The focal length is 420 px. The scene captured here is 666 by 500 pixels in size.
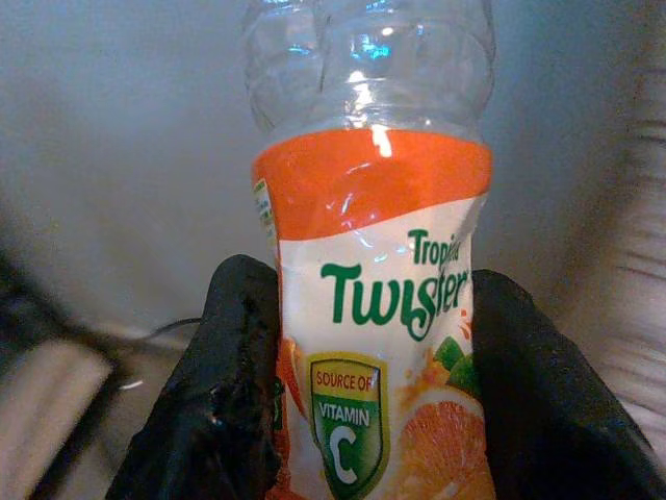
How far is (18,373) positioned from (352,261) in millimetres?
1176

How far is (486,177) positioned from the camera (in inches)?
2.83

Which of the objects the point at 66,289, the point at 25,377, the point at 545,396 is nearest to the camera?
the point at 545,396

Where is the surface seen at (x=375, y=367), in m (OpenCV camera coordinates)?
(0.006, 0.019, 0.066)

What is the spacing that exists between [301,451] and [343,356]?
0.060 ft

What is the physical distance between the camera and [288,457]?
7.1cm

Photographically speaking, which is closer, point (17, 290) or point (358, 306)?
point (358, 306)

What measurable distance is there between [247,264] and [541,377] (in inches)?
2.15

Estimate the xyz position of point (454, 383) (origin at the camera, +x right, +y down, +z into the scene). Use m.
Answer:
(0.020, 0.023, 0.071)

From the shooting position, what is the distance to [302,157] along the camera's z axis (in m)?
0.067

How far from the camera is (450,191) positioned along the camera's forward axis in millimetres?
67

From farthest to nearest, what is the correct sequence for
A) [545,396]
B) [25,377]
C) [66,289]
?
[25,377] > [66,289] > [545,396]

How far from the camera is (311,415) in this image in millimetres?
69

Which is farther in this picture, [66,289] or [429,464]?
[66,289]

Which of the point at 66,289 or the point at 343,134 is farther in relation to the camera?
the point at 66,289

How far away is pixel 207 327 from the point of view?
0.069 m

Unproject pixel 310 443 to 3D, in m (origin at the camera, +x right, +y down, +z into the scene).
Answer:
(-0.004, 0.032, 0.070)

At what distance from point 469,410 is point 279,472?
3.3cm

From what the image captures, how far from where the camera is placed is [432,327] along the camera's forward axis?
0.229 ft

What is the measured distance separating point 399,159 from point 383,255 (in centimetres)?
1.5

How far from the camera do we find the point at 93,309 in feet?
2.629

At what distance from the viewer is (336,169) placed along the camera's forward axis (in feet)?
0.213
